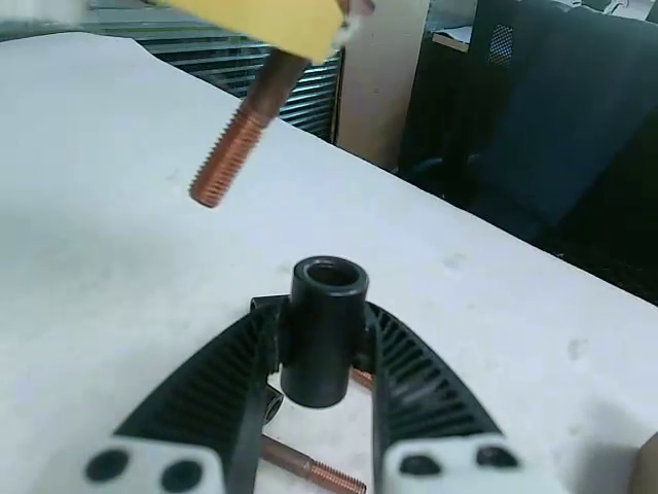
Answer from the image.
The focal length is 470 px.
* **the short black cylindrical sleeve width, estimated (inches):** 1
